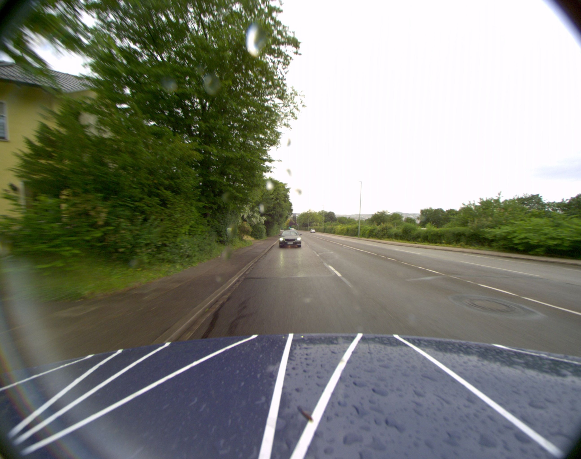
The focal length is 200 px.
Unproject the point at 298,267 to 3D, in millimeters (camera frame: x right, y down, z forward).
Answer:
(279, 1531, 8897)

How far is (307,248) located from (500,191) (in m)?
19.8

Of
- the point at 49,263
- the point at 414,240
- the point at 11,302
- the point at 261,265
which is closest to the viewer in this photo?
the point at 11,302

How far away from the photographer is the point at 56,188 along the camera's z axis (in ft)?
16.9

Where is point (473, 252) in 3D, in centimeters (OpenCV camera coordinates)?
(1219, 139, 1363)

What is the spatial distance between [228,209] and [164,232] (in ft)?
15.1

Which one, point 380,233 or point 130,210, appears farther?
point 380,233

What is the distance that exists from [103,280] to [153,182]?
9.24 ft

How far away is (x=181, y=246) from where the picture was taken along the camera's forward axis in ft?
23.0

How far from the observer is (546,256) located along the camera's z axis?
1146cm

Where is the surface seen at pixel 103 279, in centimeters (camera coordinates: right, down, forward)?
(-460, 116, 499)

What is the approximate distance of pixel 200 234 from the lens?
9257 millimetres

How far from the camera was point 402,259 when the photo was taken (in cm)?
889

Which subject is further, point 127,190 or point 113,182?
point 127,190

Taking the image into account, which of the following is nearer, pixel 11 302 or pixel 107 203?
pixel 11 302

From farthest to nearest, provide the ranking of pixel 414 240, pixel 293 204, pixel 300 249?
pixel 293 204, pixel 414 240, pixel 300 249

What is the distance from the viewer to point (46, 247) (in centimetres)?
475

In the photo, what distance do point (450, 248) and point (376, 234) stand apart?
17152 mm

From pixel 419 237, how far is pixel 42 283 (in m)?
26.3

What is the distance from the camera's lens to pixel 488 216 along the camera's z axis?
19.6 meters

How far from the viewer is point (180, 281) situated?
599 centimetres

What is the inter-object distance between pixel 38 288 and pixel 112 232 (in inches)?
70.2

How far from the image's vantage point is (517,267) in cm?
812
